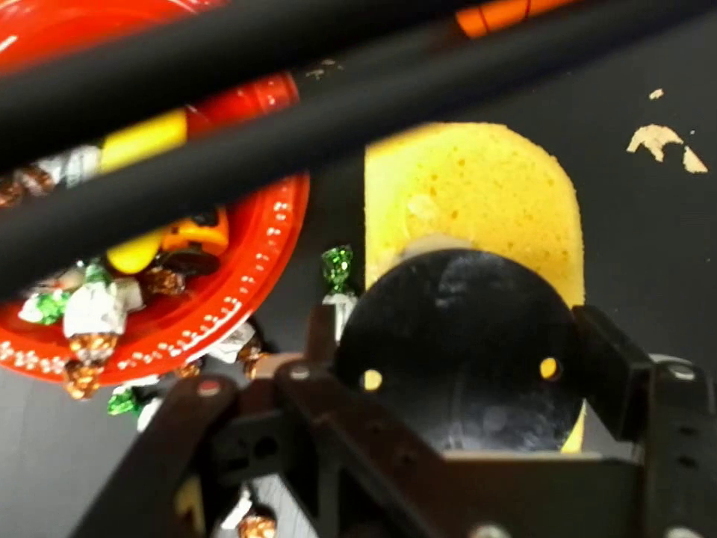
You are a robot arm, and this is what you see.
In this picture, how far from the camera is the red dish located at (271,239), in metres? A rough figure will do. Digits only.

0.22

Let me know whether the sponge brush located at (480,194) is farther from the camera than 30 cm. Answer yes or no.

No.

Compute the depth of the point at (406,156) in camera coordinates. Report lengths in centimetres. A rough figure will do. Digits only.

17

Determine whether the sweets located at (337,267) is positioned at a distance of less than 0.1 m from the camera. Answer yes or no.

No.

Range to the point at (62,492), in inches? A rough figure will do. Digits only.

11

